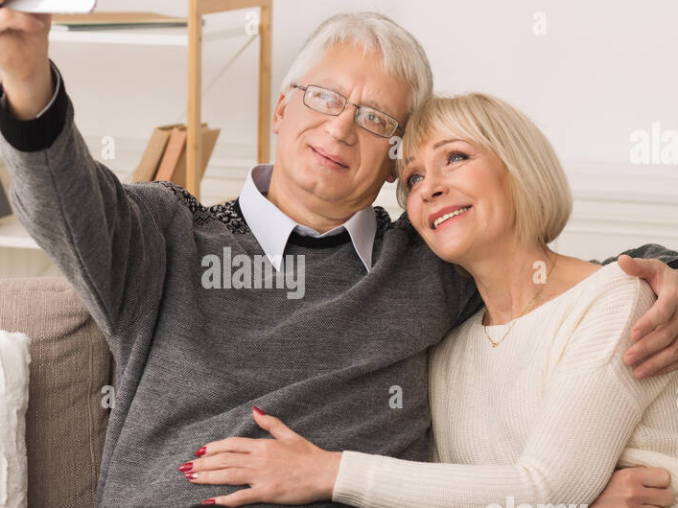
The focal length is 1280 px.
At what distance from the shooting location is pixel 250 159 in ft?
9.91

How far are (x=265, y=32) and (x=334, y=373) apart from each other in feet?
4.64

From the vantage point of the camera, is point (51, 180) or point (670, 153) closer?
point (51, 180)

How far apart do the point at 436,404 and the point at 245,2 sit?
1.30 m

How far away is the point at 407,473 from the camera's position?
1.52m

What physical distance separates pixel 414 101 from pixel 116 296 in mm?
514

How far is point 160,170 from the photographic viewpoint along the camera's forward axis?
2.69 m

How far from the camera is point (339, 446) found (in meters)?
1.61

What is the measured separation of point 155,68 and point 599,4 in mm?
1022

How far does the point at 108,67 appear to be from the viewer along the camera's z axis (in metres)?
3.07

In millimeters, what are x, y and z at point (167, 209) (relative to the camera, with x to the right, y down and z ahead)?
(-227, -59, 1692)

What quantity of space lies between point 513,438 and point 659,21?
1476 mm

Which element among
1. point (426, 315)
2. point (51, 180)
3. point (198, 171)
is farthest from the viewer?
point (198, 171)

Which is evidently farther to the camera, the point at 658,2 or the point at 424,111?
the point at 658,2

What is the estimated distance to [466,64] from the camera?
2.89 metres

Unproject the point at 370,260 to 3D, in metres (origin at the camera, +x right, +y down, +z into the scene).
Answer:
(0.04, 0.01, 1.78)

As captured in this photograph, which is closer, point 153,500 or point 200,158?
point 153,500

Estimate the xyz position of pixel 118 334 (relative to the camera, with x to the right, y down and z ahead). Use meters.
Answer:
(-0.28, 0.10, 1.64)

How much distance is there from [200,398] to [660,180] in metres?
1.57

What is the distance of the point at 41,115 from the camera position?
53.9 inches

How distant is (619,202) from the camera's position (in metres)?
2.88

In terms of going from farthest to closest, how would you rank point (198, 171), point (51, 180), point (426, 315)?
point (198, 171), point (426, 315), point (51, 180)

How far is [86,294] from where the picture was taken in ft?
5.15
